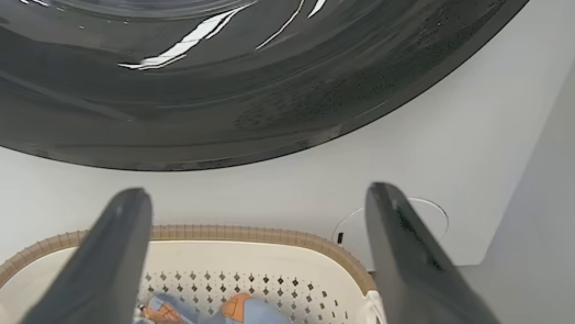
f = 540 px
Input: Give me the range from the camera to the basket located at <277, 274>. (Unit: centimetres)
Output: roughly 44.2 centimetres
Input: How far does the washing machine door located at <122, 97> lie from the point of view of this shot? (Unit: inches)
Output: roughly 12.3 inches
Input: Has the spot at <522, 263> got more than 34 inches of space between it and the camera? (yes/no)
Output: no
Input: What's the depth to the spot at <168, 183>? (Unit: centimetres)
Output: roughly 41.9 centimetres
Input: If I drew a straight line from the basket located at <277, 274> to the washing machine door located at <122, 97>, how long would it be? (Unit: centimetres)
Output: roughly 20.1 centimetres
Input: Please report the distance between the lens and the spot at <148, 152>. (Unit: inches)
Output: roughly 13.6 inches
